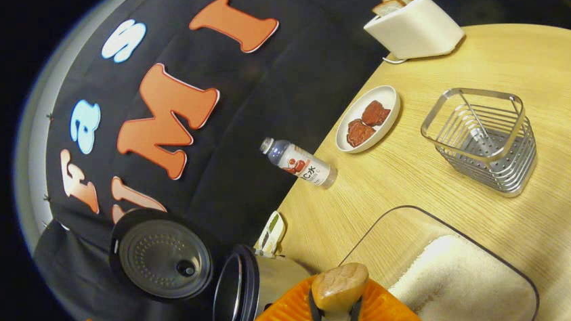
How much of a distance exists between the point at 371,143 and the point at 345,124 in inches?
7.03

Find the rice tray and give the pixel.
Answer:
(509,320)

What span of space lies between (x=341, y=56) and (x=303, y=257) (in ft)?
2.34

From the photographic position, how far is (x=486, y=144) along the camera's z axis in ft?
0.59

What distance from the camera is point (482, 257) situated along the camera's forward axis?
0.12m

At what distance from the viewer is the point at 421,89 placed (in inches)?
14.95

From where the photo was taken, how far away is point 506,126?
0.531ft

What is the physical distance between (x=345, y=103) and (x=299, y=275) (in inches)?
25.15

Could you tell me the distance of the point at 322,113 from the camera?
0.73m

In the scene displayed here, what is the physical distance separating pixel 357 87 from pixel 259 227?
2.388ft

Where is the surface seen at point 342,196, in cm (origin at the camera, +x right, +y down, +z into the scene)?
(12.2, 8.9, 45.0)

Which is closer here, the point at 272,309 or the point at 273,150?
the point at 272,309

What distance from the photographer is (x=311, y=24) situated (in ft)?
1.98

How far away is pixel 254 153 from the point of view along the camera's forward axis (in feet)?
2.46

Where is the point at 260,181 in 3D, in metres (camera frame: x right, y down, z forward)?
(-0.093, 0.084, 0.787)

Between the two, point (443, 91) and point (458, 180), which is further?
point (443, 91)

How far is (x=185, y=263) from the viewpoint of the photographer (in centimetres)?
39.0

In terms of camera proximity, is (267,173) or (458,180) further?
(267,173)
